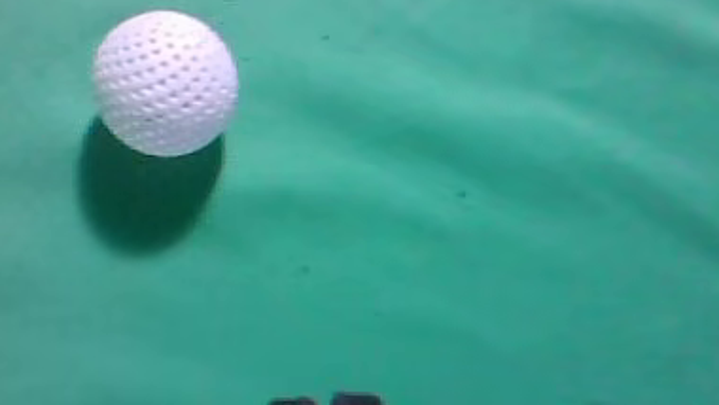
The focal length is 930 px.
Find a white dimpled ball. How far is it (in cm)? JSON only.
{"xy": [165, 70], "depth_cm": 24.2}
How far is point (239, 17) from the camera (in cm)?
28.5
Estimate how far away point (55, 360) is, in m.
0.262
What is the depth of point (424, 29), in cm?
28.8
